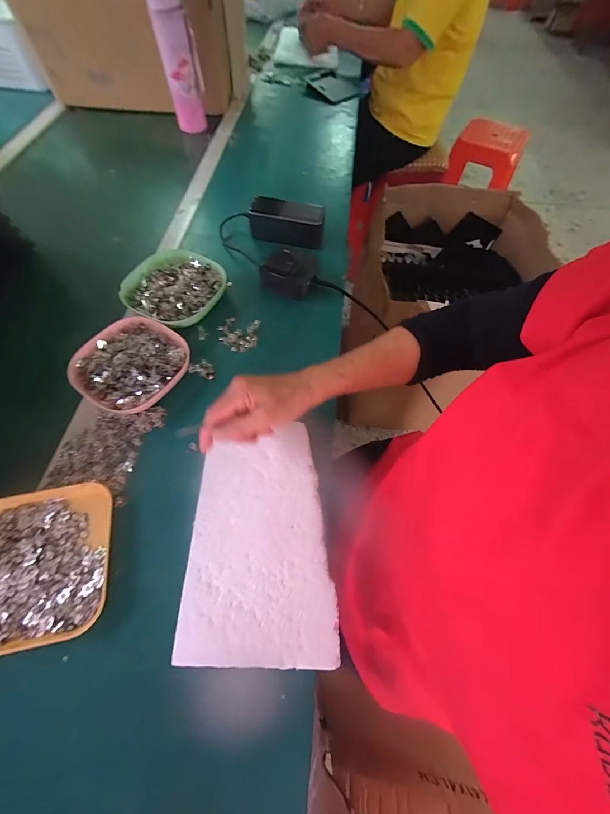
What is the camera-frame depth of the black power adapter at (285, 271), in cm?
51.1
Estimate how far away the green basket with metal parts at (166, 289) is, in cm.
49.1
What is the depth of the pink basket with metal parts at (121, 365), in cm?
42.5
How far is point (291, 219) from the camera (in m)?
0.54
